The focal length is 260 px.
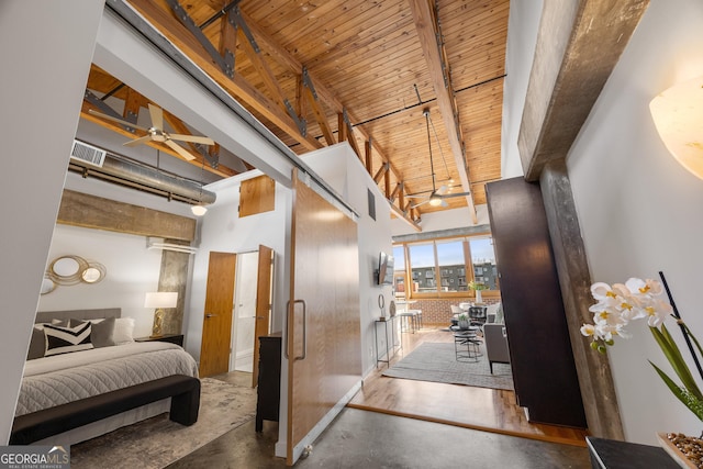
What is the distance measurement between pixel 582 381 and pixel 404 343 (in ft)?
14.3

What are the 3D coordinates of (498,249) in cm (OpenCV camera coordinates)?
(156, 16, 276)

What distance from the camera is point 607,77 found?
1.43 meters

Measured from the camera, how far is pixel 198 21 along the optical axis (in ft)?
9.37

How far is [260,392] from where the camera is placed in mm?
2549

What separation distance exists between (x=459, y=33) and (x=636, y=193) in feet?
9.56

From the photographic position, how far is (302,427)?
2125mm

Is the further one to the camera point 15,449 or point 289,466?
point 289,466

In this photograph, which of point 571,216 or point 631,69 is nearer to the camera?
point 631,69

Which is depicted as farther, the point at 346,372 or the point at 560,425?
the point at 346,372

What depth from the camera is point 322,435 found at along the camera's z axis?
7.87 feet

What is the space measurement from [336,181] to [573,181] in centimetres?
273

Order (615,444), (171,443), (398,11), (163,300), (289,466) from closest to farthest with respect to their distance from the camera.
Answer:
(615,444) → (289,466) → (171,443) → (398,11) → (163,300)

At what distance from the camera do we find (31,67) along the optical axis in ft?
2.61

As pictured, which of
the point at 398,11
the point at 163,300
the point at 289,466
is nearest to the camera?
the point at 289,466

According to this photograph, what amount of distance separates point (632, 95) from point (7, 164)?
248cm

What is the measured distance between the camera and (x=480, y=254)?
8.96 metres

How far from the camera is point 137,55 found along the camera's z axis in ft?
4.04

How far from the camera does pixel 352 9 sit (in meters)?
2.76

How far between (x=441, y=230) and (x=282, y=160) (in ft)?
26.2

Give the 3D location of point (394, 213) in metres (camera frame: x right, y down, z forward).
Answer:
(1.18, -0.57, 7.07)

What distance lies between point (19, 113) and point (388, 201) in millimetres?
5652

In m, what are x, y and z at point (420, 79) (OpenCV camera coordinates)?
(0.99, -2.23, 3.73)
